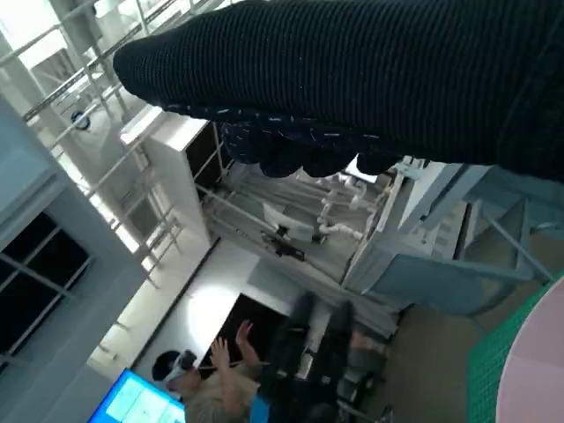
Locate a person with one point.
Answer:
[221,380]

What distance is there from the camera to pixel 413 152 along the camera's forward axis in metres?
0.068
